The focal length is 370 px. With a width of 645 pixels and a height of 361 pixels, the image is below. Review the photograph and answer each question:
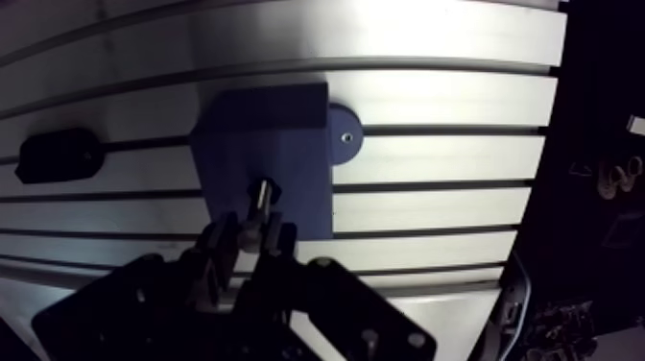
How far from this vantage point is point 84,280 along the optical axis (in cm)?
37.5

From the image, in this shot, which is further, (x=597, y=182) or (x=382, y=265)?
(x=597, y=182)

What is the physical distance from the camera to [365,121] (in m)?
0.255

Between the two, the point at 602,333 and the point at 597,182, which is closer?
the point at 597,182

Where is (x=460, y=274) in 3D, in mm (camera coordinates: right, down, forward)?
(143, 85, 347)

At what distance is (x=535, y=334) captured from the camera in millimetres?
1853

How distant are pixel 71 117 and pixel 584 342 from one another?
252.2 centimetres

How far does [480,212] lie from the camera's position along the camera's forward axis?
0.299m

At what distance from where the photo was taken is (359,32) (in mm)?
218

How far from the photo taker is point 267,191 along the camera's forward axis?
19.7cm

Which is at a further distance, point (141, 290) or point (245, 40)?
point (245, 40)

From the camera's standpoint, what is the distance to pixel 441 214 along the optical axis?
0.301 m

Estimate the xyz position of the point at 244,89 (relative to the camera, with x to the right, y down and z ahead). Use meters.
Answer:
(-0.050, -0.068, 0.239)

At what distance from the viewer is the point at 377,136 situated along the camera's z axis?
0.262 meters

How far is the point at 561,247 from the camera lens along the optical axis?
164.9cm

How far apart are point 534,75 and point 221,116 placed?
0.219 m

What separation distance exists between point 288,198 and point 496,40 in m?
0.174

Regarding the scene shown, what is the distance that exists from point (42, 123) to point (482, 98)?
0.365 meters

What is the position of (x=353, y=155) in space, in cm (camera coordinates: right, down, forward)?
(2.5, -2.5, 25.8)

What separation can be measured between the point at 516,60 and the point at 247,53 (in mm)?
186

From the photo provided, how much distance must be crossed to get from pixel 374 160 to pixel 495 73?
112 mm

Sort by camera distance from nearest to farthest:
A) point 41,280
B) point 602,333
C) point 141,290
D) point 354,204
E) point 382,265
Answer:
point 141,290 < point 354,204 < point 382,265 < point 41,280 < point 602,333

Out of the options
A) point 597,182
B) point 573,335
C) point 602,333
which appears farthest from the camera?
point 602,333
